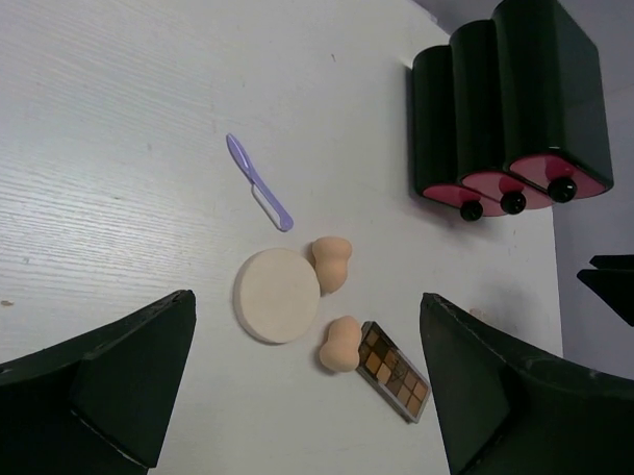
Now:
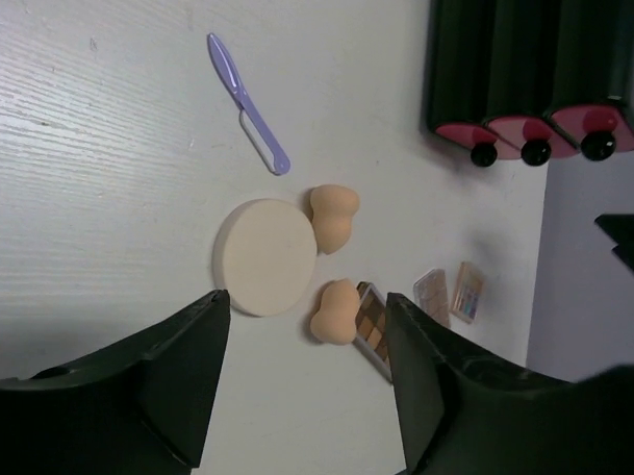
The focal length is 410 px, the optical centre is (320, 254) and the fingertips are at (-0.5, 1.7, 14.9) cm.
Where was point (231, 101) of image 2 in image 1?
[245, 178]
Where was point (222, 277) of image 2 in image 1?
[240, 309]
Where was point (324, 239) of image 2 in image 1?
[325, 280]
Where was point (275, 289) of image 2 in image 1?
[284, 319]
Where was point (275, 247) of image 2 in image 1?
[283, 285]
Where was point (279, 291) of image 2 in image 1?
[288, 322]
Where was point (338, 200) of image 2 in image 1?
[333, 246]
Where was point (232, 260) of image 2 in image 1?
[248, 295]
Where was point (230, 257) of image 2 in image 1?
[246, 293]
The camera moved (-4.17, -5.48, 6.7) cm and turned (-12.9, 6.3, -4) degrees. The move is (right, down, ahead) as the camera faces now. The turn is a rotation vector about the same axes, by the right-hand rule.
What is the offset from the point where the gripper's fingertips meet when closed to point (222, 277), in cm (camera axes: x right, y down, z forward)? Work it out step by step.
Same point in image 1: (240, 309)
Lens distortion: small
Corrected for the turn = (240, 309) rotated by (12.9, -6.3, 4) degrees = (192, 209)
Disparity in y = 209 - 277 = -68 px
Pixels from centre = 209 - 254 = -45 px
Depth = (focal length * move down - pixels from centre * move ahead) / disparity = (410 * (-5.48) - (-45) * 6.7) / (-68) = (-2246.8 - (-301.5)) / (-68) = -1945.3 / (-68) = 28.6 cm
Right of the camera = (x - centre x) * depth / focal length = (222 - 320) * 28.6 / 410 = -6.8 cm
Down from the camera = (y - centre y) * depth / focal length = (277 - 254) * 28.6 / 410 = 1.6 cm
Offset = (right, down, depth) - fingertips = (-6.8, 1.6, 28.6) - (-0.5, 1.7, 14.9) = (-6.3, -0.1, 13.7) cm
Would closing now pinch that exact spot? no
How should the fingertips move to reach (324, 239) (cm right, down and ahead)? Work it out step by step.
Same point in image 1: (325, 280)
Lens distortion: small
Corrected for the turn = (325, 280) rotated by (12.9, -6.3, 4) degrees = (281, 186)
Disparity in y = 186 - 239 = -53 px
Pixels from centre = 186 - 254 = -68 px
Depth = (focal length * move down - pixels from centre * move ahead) / disparity = (410 * (-5.48) - (-68) * 6.7) / (-53) = (-2246.8 - (-455.6)) / (-53) = -1791.2 / (-53) = 33.8 cm
Right of the camera = (x - centre x) * depth / focal length = (324 - 320) * 33.8 / 410 = 0.3 cm
Down from the camera = (y - centre y) * depth / focal length = (239 - 254) * 33.8 / 410 = -1.2 cm
Offset = (right, down, depth) - fingertips = (0.3, -1.2, 33.8) - (-0.5, 1.7, 14.9) = (0.8, -2.9, 18.9) cm
Would closing now pinch that exact spot? no
